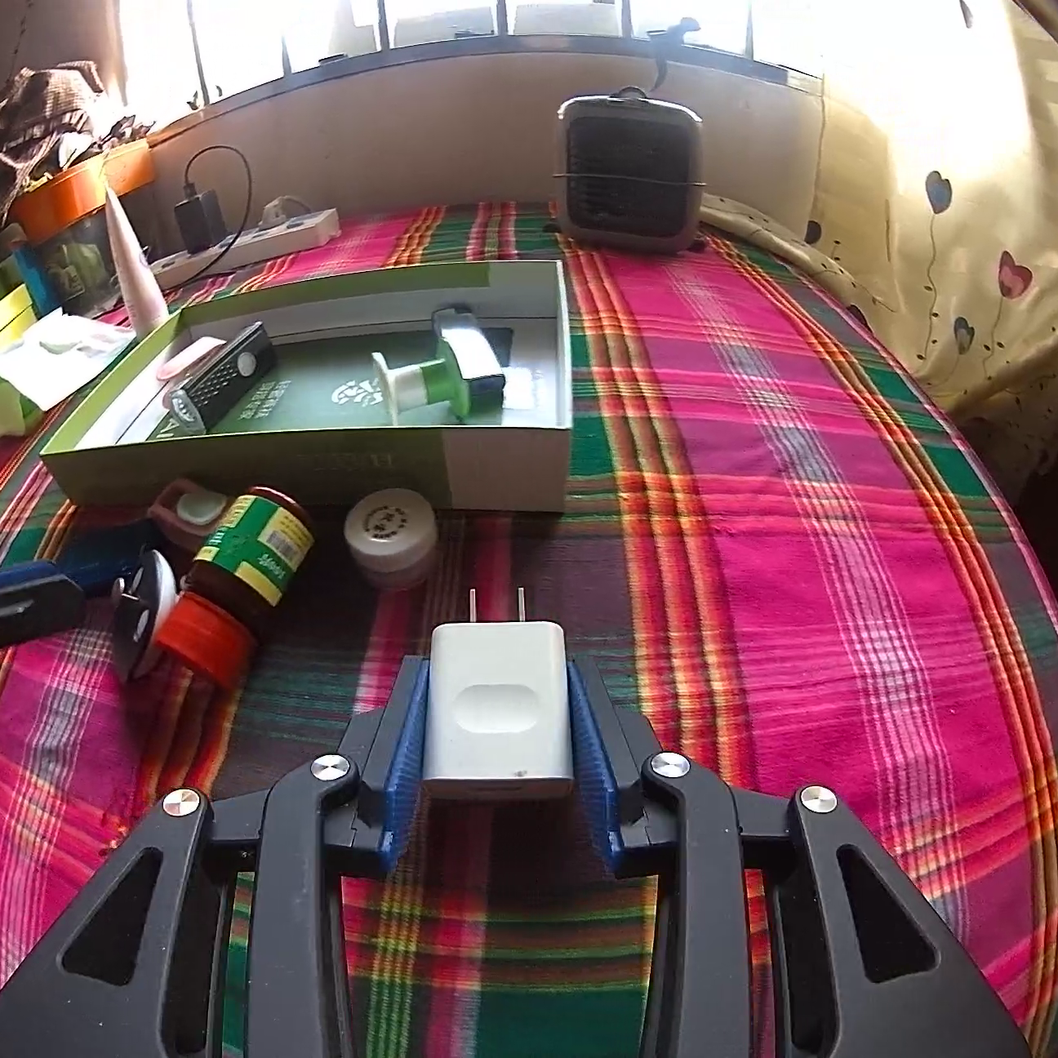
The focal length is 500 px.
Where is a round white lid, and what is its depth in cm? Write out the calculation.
Position in the image: (389, 529)
Endpoints: (347, 543), (435, 517)
Span in the image = √((435 - 347)² + (543 - 517)²) = 92 px
Actual span ≈ 2.7 cm
Depth = focal length · actual span / span in the image = 500 · 2.7 / 92 = 14.7 cm
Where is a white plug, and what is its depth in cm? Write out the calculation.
Position in the image: (498, 680)
Endpoints: (429, 697), (567, 692)
Span in the image = √((567 - 429)² + (697 - 692)²) = 138 px
Actual span ≈ 3.1 cm
Depth = focal length · actual span / span in the image = 500 · 3.1 / 138 = 11.2 cm
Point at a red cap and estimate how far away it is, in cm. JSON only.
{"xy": [199, 632], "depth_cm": 11.6}
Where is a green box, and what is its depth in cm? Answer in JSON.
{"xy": [313, 433], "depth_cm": 14.7}
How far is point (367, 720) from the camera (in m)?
0.093
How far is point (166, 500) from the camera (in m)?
0.160
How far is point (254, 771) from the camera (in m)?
0.115
